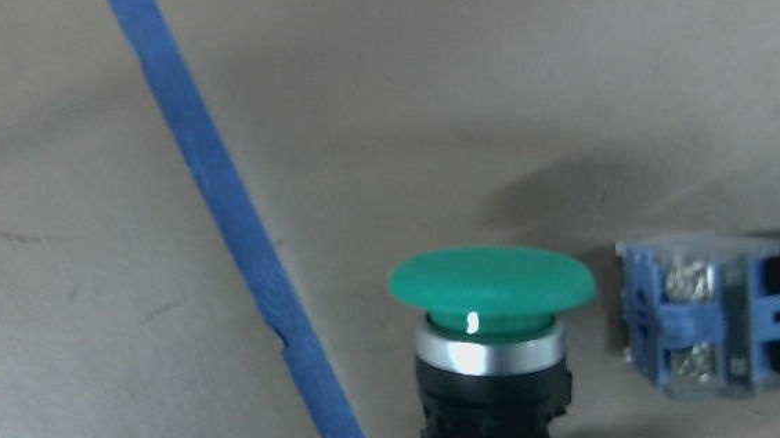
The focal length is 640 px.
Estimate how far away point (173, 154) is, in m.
0.153
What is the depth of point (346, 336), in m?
0.159
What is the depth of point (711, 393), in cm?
12.6
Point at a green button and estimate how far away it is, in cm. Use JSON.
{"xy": [477, 292], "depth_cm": 11.8}
